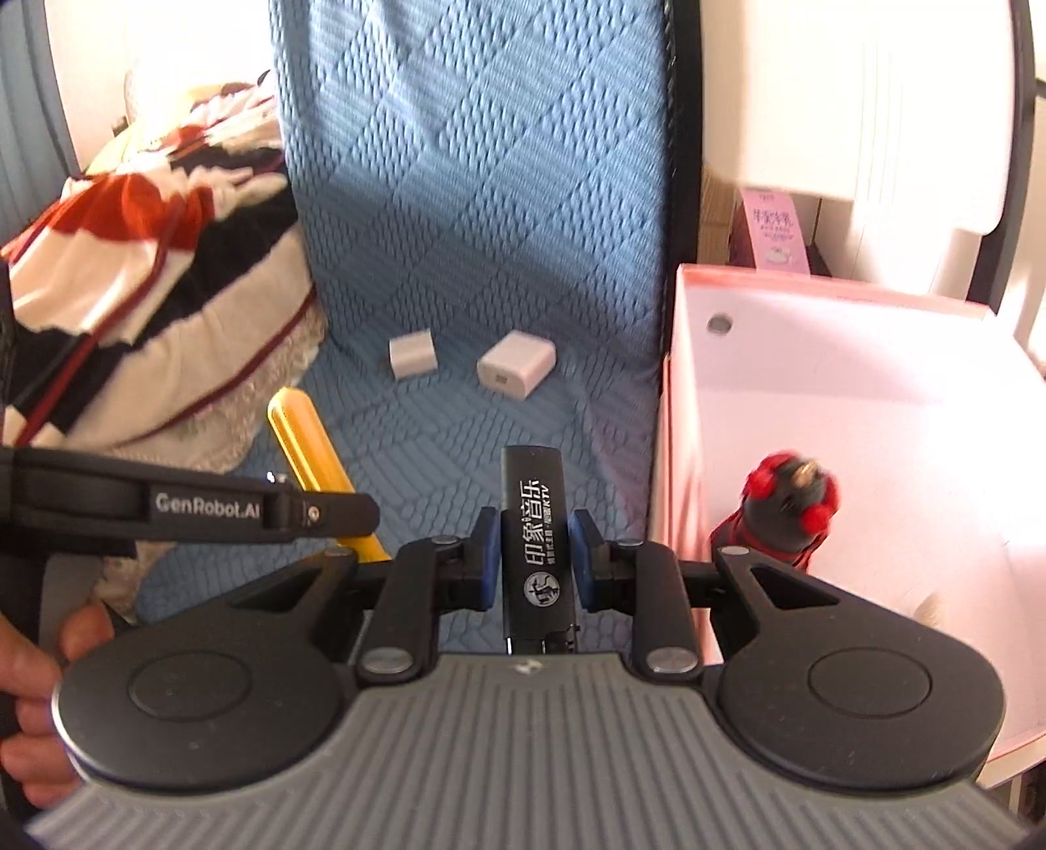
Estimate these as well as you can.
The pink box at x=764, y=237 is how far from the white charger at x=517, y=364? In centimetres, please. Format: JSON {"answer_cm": 93.7}
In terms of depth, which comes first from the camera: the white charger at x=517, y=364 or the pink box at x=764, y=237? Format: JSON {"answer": "white charger"}
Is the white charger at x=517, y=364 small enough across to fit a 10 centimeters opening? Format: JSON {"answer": true}
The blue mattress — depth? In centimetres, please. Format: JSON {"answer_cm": 33.8}
